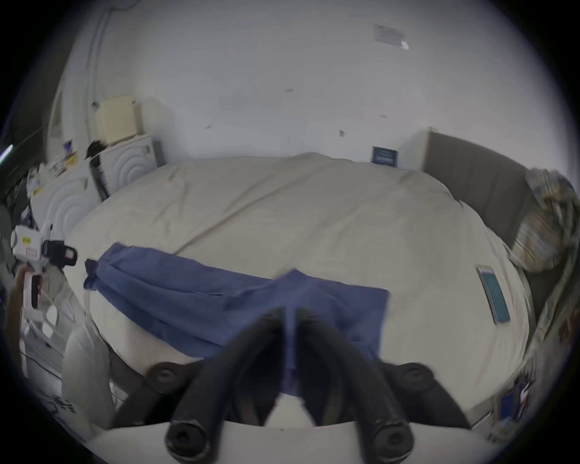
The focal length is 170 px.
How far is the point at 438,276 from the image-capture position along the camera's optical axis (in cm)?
25.6

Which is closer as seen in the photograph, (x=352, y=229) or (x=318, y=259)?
(x=318, y=259)

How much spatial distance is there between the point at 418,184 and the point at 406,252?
52.6 cm

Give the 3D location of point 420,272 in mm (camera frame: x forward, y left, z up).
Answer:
(272, -260, -81)

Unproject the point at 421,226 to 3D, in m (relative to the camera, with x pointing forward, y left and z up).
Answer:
(0.387, -0.367, 0.017)

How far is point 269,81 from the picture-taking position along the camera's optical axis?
829 millimetres

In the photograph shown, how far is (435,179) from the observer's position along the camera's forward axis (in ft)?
2.26

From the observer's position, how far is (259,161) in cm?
90.9

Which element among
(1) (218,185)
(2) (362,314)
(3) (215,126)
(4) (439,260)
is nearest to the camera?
(2) (362,314)

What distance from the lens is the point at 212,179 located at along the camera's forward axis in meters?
0.69

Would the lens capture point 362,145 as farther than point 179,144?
No

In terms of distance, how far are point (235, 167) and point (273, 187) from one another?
14.77 inches

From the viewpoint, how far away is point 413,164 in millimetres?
934

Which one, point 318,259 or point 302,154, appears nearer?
point 318,259

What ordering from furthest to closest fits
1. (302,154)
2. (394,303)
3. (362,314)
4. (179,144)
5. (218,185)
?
(179,144) → (302,154) → (218,185) → (394,303) → (362,314)

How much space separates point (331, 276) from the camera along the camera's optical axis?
0.952 ft

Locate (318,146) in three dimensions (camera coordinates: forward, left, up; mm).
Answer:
(1044, -192, 567)

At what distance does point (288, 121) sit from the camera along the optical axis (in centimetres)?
98.0

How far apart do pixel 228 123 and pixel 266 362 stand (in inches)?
54.10

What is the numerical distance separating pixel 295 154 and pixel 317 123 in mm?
262

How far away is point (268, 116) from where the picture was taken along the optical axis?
98.1cm

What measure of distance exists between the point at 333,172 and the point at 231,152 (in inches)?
33.53

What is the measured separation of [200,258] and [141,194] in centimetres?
68.8
